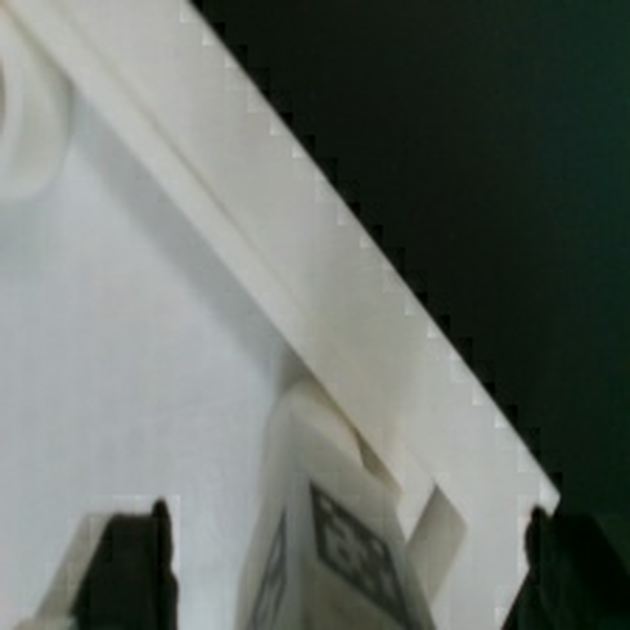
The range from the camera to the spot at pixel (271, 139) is 11.6 cm.
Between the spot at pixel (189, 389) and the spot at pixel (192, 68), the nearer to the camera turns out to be the spot at pixel (192, 68).
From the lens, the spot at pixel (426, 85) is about 14.3 cm away.
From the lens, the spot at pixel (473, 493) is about 12.8 cm away.
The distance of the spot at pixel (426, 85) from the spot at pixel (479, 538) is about 8.0 cm.
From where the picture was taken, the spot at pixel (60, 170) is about 13.9 cm away.
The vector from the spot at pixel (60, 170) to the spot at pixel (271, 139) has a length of 7.2 cm.
